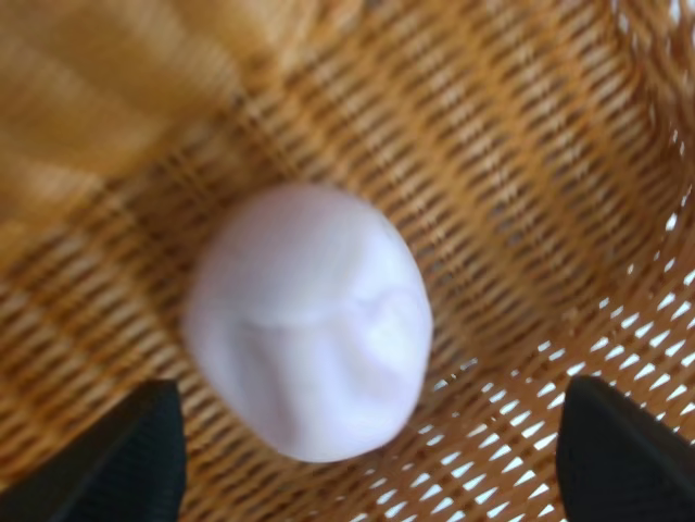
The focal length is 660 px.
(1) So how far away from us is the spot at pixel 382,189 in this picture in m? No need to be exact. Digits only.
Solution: 0.20
